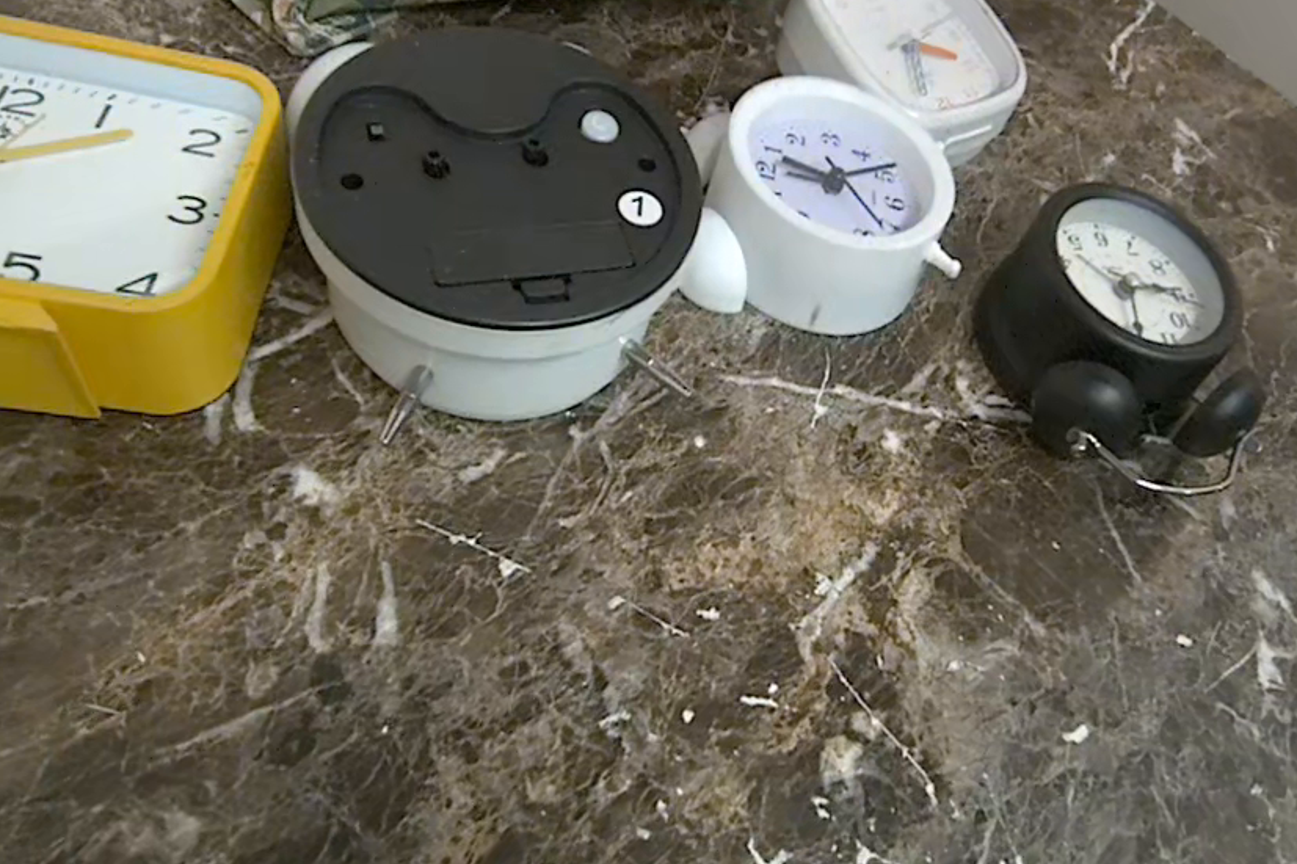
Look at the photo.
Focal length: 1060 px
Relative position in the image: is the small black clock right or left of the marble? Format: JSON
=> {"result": "right"}
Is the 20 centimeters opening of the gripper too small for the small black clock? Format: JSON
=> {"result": false}
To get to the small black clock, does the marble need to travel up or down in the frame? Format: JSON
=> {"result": "up"}
